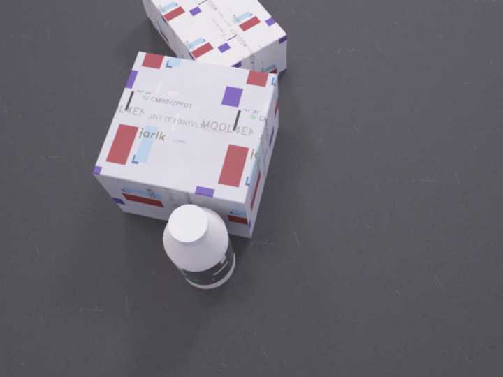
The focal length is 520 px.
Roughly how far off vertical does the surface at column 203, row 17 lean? About 90°.
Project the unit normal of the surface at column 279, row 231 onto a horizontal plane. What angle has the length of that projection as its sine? About 0°.
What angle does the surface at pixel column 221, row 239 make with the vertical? About 31°.
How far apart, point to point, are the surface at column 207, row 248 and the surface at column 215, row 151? About 8.3 cm.
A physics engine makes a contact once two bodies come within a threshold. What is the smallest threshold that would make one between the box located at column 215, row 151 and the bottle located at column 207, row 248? About 0.5 cm.
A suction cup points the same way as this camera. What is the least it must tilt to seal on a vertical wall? About 67°.
